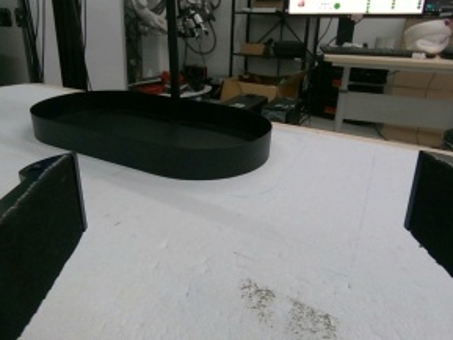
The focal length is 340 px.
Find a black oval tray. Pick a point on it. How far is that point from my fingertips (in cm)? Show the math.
Where the fingertips would meet: at (235, 171), depth ≈ 11.2 cm
Black oval tray: at (213, 133), depth ≈ 41.7 cm
Forward = object depth - fingertip depth = 41.7 - 11.2 = 30.5 cm
Right of the fingertips ≈ -0.2 cm
Down from the fingertips ≈ -2.8 cm
Total distance = √(forward² + right² + down²) = √(30.5² + (-0.2)² + (-2.8)²) = 30.6 cm
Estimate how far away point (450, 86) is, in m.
2.052
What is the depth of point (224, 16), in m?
3.297
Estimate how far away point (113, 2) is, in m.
2.225
